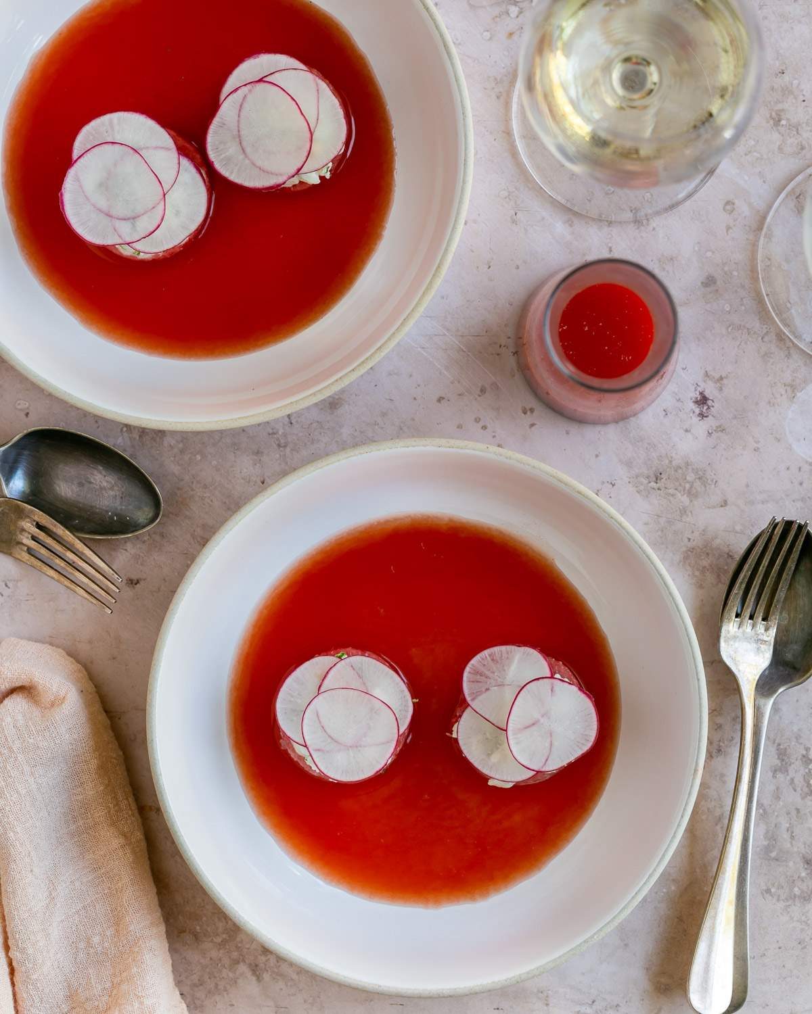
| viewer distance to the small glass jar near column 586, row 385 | 535 mm |
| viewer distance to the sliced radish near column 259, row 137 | 531 mm |
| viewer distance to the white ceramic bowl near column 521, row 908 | 544 mm |
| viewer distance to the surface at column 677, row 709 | 529 mm |
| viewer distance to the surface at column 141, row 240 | 531 mm |
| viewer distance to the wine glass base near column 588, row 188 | 563 mm |
